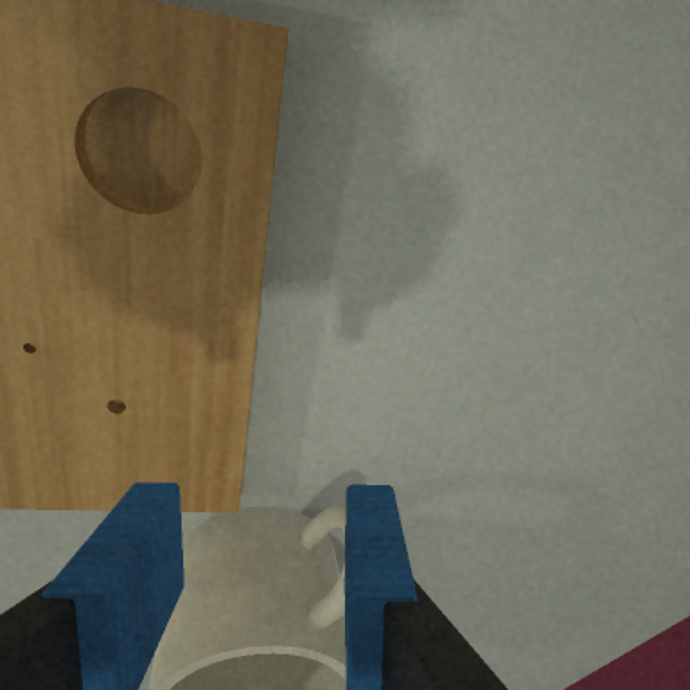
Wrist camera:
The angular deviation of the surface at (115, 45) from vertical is 90°.
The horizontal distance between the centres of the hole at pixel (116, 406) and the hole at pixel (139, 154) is 10.0 cm.
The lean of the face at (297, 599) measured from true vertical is 1°.
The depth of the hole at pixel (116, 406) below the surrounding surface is 0.7 cm.
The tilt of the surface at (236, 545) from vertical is 2°.
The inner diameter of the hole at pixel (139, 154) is 3.9 cm.
